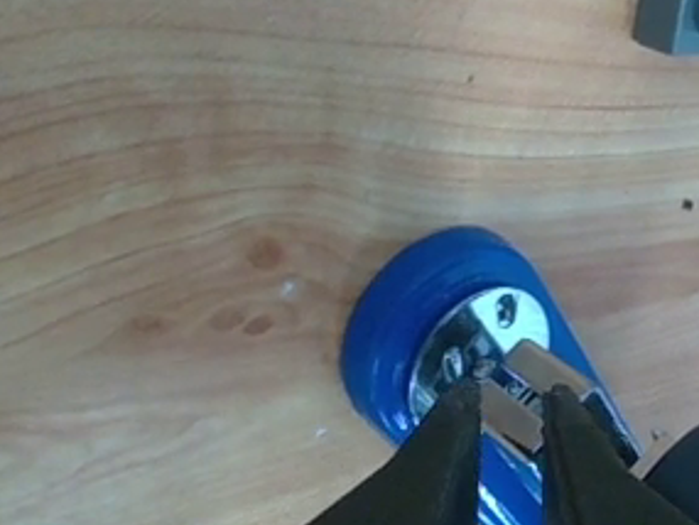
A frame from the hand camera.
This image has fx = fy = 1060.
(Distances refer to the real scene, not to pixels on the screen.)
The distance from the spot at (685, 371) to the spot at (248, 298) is 11.1 cm.
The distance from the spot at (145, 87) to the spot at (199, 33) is 0.9 cm.
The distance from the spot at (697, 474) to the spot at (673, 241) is 7.7 cm.
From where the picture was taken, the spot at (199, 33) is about 13.5 cm away.
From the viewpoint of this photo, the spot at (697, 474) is 13.3 cm away.
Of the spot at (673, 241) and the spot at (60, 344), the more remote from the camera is the spot at (673, 241).
